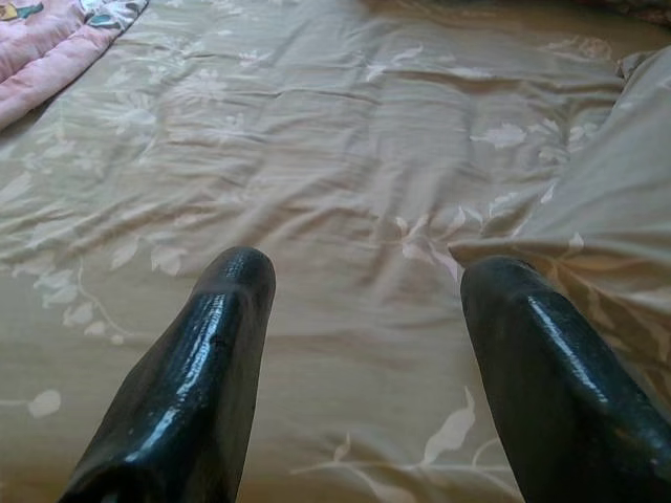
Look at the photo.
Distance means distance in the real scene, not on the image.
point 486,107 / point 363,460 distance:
519 mm
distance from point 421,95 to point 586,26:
445 mm
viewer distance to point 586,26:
798 mm
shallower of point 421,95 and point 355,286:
point 355,286
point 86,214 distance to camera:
428 mm
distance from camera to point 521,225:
463 mm
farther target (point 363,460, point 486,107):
point 486,107
